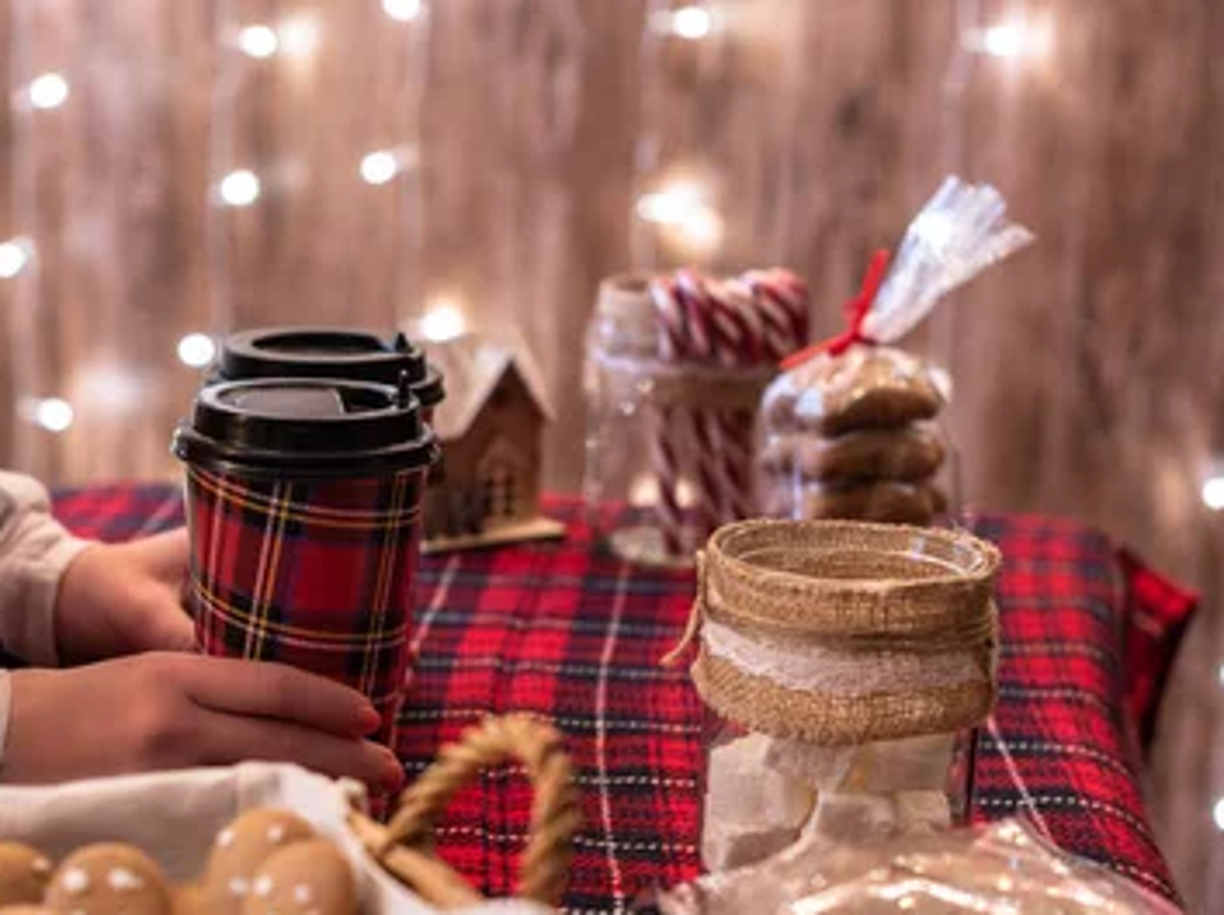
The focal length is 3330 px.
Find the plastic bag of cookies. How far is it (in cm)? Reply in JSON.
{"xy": [875, 382], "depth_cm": 165.3}
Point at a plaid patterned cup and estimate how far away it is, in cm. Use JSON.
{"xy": [310, 528], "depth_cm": 132.3}
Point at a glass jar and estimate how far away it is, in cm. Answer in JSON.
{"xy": [840, 681], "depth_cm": 122.8}
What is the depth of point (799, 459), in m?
1.683
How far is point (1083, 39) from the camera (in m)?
2.253
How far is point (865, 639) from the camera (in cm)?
122.1
